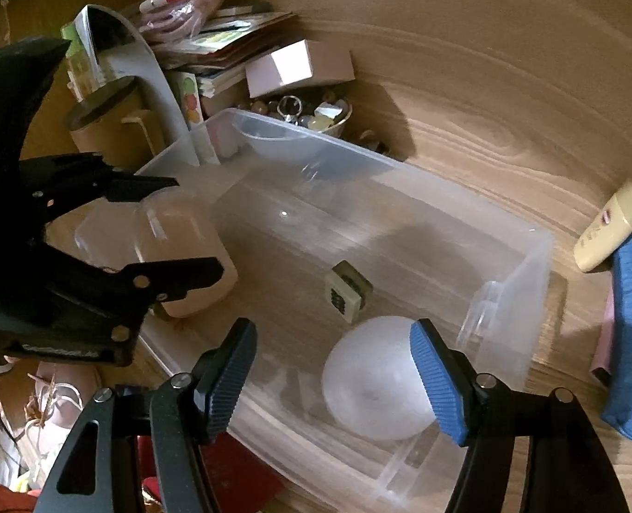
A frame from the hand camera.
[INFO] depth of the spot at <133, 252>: 0.15 meters
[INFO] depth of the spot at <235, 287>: 0.19 meters
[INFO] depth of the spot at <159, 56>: 0.18 meters
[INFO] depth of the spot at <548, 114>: 0.15 meters
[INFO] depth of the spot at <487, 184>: 0.24 meters
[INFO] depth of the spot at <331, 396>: 0.14 meters
